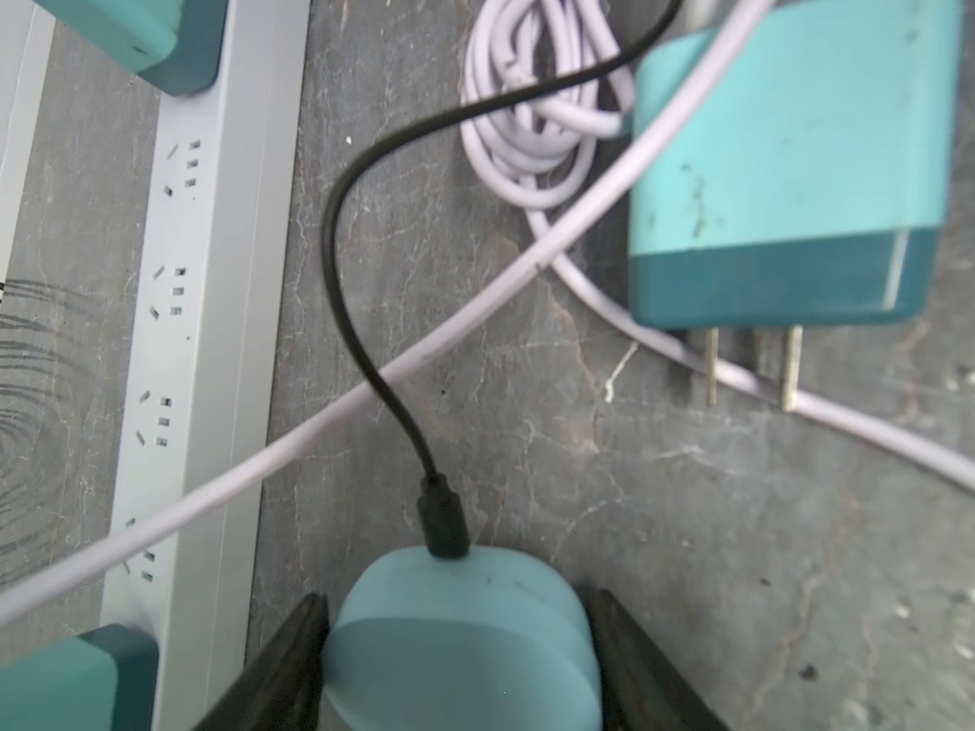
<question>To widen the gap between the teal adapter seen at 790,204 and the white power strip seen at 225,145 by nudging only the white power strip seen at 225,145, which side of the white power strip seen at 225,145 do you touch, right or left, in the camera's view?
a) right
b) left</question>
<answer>a</answer>
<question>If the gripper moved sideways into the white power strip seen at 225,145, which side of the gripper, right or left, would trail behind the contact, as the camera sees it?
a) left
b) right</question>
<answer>b</answer>
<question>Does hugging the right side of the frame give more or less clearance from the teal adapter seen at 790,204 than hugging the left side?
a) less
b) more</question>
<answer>a</answer>
